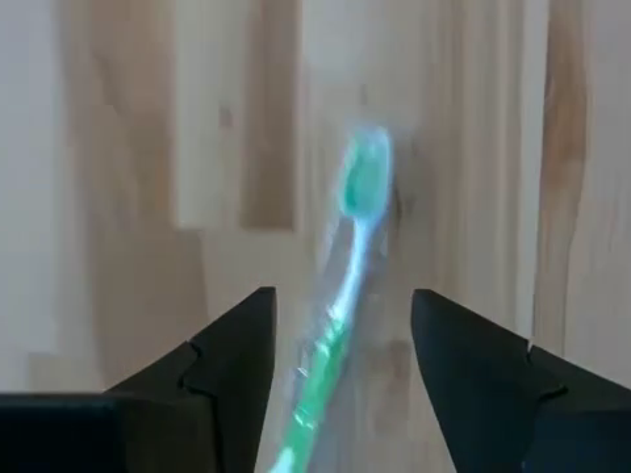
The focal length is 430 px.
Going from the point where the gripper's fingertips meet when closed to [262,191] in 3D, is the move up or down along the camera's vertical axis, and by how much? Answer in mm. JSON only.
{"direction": "up", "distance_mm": 36}

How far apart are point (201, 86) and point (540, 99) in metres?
0.121

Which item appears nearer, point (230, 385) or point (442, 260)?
point (230, 385)

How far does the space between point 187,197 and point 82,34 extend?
68mm

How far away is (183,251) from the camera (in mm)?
153

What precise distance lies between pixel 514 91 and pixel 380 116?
0.160 ft

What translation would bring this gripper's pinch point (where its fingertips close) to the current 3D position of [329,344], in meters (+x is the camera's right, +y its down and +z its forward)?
(-0.002, 0.019, 0.046)

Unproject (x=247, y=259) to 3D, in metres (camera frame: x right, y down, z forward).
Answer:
(-0.025, 0.008, 0.154)

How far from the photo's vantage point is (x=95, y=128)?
149mm

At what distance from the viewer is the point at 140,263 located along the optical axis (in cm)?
15.3

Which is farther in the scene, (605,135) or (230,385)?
(605,135)

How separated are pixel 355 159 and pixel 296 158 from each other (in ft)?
0.069

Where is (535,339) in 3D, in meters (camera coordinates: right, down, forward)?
(0.082, 0.038, 0.159)

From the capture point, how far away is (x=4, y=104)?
14.8cm

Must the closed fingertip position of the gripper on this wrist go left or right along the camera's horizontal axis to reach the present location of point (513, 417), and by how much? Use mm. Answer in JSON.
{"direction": "right", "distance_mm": 22}

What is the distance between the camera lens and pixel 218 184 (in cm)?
15.2

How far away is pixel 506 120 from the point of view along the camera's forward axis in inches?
6.06

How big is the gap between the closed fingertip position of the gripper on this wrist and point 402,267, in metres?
0.053

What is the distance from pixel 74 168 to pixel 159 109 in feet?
0.123

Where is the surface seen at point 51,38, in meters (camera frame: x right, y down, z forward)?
(-0.093, -0.070, 0.147)

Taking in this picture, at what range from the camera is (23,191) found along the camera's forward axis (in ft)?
0.491

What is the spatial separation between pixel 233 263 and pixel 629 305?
0.147 m

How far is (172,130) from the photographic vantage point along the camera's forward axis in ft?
0.493

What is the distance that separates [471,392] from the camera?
0.250 feet
